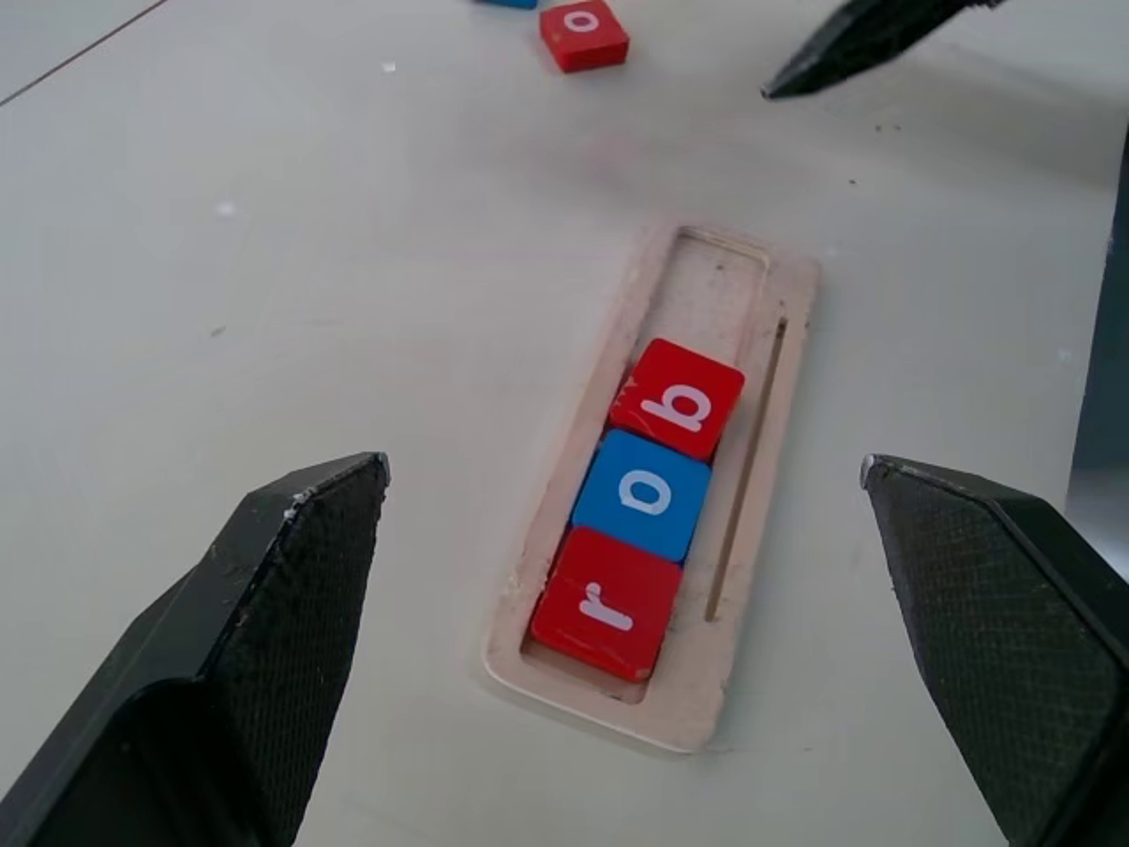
the tray measured width ... 6 cm
depth at the tray ... 23 cm
